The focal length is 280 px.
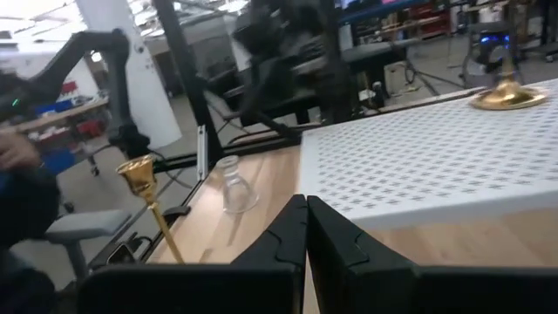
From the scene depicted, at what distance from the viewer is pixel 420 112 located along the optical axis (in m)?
0.341

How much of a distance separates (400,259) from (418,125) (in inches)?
11.14

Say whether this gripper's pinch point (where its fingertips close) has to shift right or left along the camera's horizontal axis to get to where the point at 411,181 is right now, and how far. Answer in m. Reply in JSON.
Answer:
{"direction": "right", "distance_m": 0.089}

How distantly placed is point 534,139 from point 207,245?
0.401 metres

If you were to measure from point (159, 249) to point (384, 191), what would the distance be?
38.0 centimetres

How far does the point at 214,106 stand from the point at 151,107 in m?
3.446

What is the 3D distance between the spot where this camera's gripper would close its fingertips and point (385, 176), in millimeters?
141

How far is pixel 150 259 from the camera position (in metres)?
0.428

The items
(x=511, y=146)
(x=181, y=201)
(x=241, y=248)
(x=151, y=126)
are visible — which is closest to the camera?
(x=511, y=146)

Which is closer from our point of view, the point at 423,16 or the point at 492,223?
the point at 492,223

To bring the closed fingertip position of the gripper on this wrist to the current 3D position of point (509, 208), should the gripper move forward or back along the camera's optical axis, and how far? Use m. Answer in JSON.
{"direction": "forward", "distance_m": 0.064}

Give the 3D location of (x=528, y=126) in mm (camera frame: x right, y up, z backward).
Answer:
(218, 29, -244)

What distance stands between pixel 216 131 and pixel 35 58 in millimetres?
4143

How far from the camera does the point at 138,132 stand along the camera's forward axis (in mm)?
767

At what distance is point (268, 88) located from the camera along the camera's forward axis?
0.373m

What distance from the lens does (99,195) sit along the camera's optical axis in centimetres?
301.4

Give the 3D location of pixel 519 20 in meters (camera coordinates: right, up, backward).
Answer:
(2.715, 1.570, -3.175)

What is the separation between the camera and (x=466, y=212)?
0.583 ft

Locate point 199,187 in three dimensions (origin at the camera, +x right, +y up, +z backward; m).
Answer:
(-0.182, -0.065, -0.640)

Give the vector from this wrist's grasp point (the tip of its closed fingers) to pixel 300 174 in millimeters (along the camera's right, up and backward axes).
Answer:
(9, 3, -161)

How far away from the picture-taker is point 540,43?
3483 millimetres

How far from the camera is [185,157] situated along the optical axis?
2.645 ft

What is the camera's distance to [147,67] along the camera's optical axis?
11.860 feet

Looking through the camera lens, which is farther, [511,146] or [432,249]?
[432,249]

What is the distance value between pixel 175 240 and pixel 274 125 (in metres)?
0.383

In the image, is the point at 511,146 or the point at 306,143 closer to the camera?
the point at 511,146

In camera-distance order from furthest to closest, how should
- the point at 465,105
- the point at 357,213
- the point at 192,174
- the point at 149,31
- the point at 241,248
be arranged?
the point at 149,31, the point at 192,174, the point at 241,248, the point at 465,105, the point at 357,213
